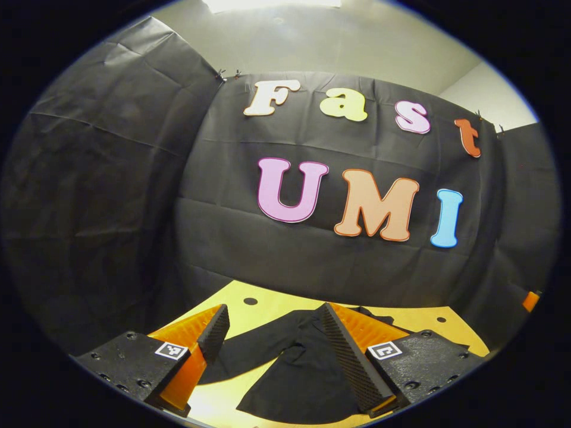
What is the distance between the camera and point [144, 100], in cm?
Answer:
Relative to the camera, point [144, 100] sits at a depth of 46.7 cm.
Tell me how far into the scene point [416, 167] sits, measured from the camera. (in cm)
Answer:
Along the camera's viewing axis, point [416, 167] is 65.6 cm out.
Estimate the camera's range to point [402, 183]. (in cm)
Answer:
The estimated depth of point [402, 183] from the camera is 67.1 cm.
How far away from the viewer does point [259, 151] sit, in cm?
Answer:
From the lens, point [259, 151] is about 84.4 cm away.
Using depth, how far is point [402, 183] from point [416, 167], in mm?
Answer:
The estimated distance from point [416, 167] to point [402, 183] is 120 mm.
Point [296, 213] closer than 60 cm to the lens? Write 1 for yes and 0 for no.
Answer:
0
